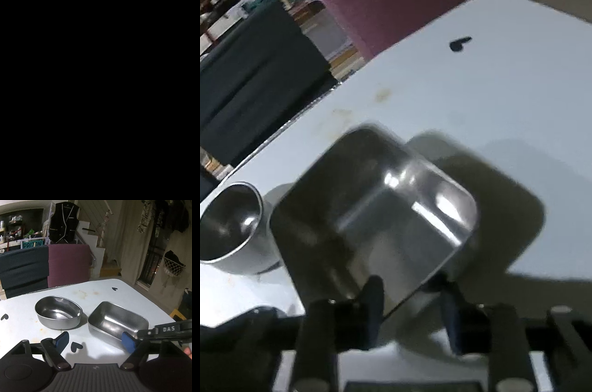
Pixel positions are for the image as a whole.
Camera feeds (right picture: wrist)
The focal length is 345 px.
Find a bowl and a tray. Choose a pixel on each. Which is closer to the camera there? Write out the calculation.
Bowl: at (232, 228), depth ~ 30.0 cm
Tray: at (376, 210), depth ~ 20.5 cm
Depths: 20.5 < 30.0
Closer: tray
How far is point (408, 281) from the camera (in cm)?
17.5
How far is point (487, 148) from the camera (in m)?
0.232
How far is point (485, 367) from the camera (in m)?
0.159
